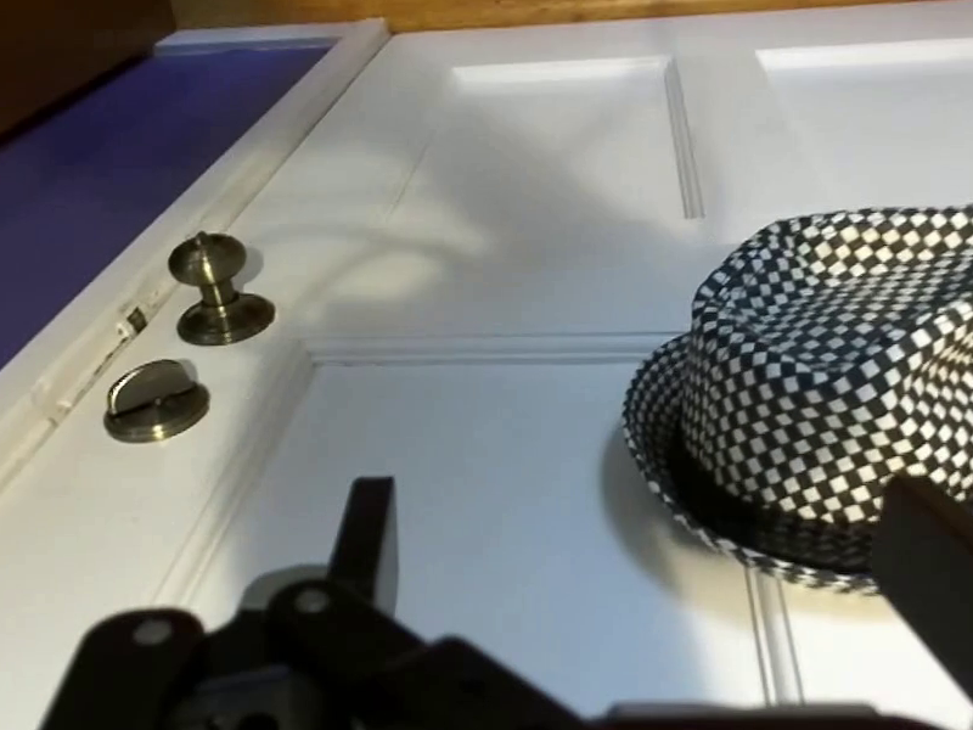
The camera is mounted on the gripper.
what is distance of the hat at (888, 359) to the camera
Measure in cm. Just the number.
35.9
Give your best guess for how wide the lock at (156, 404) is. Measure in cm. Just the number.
6.1
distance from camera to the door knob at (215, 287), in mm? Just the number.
616
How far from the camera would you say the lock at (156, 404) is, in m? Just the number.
0.541
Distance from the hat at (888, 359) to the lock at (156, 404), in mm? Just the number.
402
